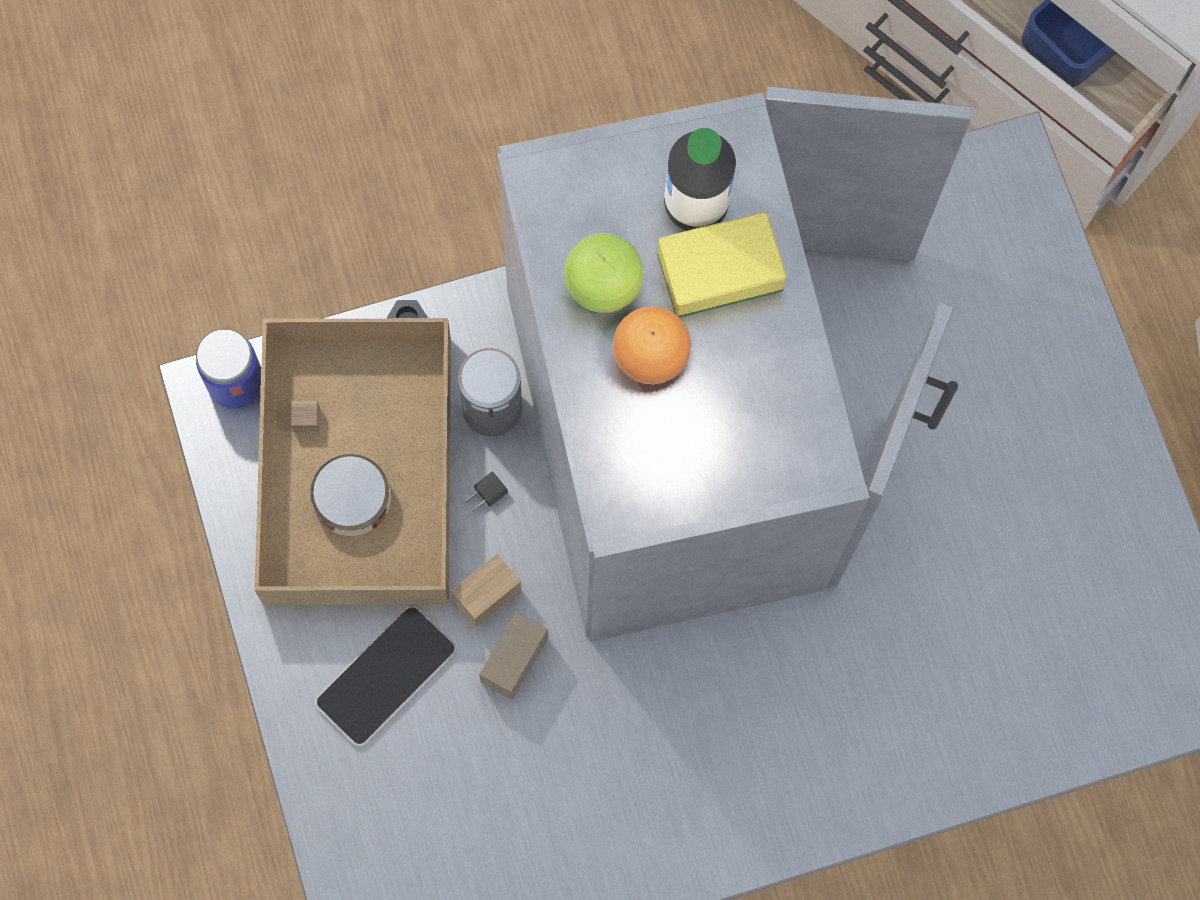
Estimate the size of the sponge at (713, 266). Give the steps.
Actual span ≈ 10.9 cm
Endpoints: (665, 278), (778, 250)
Span in pixels = √((778 - 665)² + (278 - 250)²) = 116 px
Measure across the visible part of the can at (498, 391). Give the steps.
Actual span ≈ 6.3 cm
Endpoints: (460, 394), (520, 390)
Span in pixels = √((520 - 460)² + (394 - 390)²) = 60 px
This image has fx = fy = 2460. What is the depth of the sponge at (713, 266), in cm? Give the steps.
Distance = focal length · actual span / span in pixels = 2460 · 10.9 / 116 = 231.2 cm
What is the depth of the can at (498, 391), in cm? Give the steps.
Distance = focal length · actual span / span in pixels = 2460 · 6.3 / 60 = 258.3 cm
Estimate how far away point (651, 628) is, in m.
2.649
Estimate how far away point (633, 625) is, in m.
2.609
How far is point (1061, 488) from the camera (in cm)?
269.7
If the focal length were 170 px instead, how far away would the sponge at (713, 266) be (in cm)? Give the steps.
Distance = focal length · actual span / span in pixels = 170 · 10.9 / 116 = 16.0 cm
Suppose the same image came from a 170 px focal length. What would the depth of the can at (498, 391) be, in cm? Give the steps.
Distance = focal length · actual span / span in pixels = 170 · 6.3 / 60 = 17.9 cm
